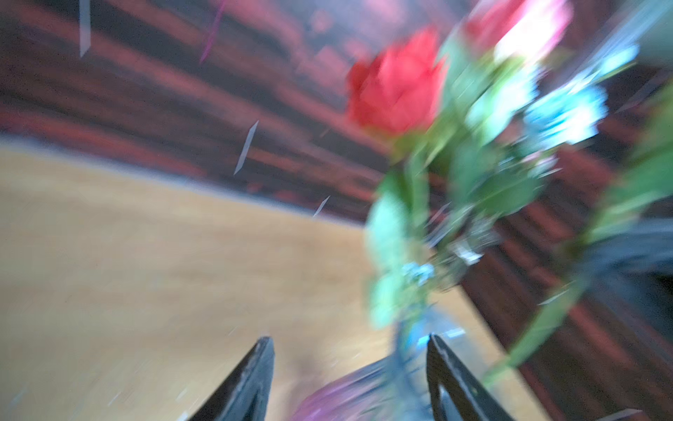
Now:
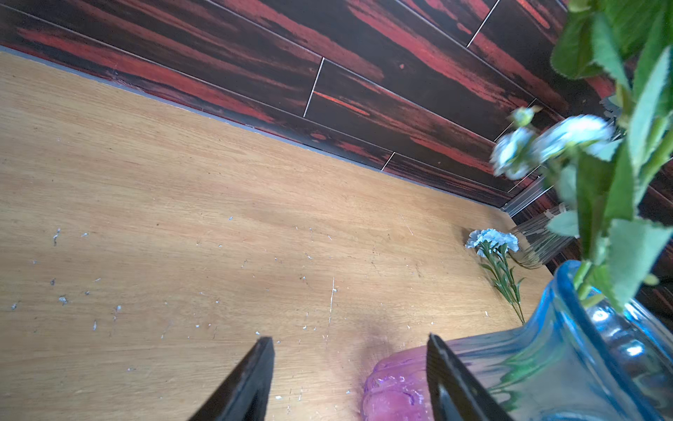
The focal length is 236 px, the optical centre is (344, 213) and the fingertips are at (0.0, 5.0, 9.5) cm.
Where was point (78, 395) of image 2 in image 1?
out of view
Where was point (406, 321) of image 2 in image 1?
[333, 357]
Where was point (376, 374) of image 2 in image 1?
[302, 410]
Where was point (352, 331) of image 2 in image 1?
[282, 374]
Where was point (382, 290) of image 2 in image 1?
[310, 331]
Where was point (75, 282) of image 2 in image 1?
out of view
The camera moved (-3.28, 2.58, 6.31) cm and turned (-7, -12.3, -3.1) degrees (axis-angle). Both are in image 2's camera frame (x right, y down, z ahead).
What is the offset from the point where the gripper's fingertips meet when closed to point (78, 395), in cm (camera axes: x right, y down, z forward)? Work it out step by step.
Match in image 1: out of view, so can't triangulate
Estimated depth ~ 16.8 cm
Right of the camera ~ -19.0 cm
Down from the camera ~ 12.1 cm
Offset = (right, down, depth) - fingertips = (-19.0, 12.1, 16.8) - (0.0, 5.0, 9.5) = (-19.0, 7.1, 7.3) cm
Would closing now pinch that exact spot? no
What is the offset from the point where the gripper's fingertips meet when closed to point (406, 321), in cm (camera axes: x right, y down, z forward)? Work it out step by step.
Match in image 1: (333, 357)
Lens distortion: small
With the camera's turn undone = (333, 357) rotated by (7, 12.3, 3.1) degrees = (376, 322)
Disparity in x = 376 - 406 = -30 px
Pixels from centre = 376 - 344 = 32 px
Depth = (focal length * move right - pixels from centre * move ahead) / disparity = (236 * (-3.28) - 32 * 6.31) / (-30) = (-774.08 - 201.92) / (-30) = -976 / (-30) = 32.5 cm
Right of the camera ~ 8.4 cm
Down from the camera ~ 13.9 cm
Offset = (right, down, depth) - fingertips = (8.4, 13.9, 32.5) - (0.0, 5.0, 9.5) = (8.4, 8.9, 23.0) cm
Would closing now pinch that exact spot? no
